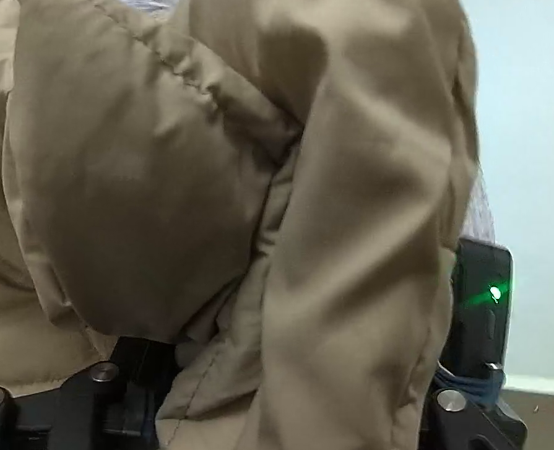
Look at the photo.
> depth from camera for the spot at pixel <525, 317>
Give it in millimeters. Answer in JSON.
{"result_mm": 1139}
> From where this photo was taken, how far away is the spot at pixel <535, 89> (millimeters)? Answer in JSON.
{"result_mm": 969}
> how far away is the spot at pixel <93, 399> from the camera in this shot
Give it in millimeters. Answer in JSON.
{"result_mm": 72}
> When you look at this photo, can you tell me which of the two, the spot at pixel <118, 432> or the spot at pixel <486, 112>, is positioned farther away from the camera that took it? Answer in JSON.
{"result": "spot at pixel <486, 112>"}
